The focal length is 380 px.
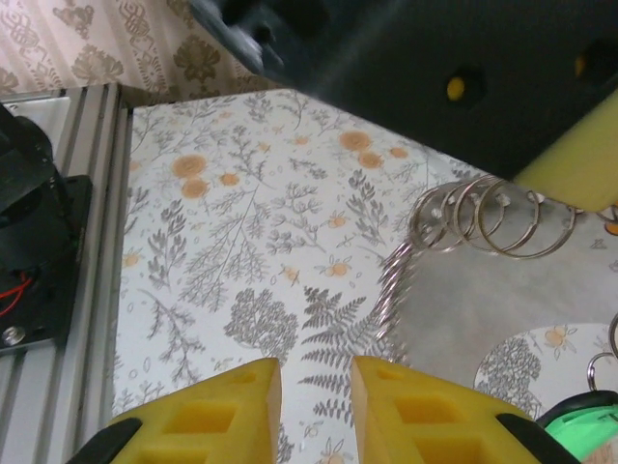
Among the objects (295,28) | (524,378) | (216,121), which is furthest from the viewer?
(216,121)

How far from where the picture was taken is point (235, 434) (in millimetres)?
60

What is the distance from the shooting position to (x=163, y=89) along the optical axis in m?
0.585

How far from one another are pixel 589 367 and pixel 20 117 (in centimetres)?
46.6

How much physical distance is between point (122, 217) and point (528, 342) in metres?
0.397

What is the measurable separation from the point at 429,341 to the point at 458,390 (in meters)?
0.247

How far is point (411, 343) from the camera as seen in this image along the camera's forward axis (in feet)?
0.986

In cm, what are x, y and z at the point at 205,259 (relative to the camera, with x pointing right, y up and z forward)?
(-10.0, -2.6, 35.2)

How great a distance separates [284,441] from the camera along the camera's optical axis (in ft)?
0.835

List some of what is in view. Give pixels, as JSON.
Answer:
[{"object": "keyring", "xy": [597, 371]}]

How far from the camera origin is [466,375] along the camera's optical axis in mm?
284

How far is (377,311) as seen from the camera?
31.9 cm

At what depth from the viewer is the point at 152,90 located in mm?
581

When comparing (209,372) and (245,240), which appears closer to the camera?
(209,372)

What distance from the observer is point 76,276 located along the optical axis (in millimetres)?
334

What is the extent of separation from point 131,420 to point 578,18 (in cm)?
8.9

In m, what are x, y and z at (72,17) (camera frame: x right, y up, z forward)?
(-0.311, 0.278, 0.486)

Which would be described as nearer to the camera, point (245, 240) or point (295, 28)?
point (295, 28)
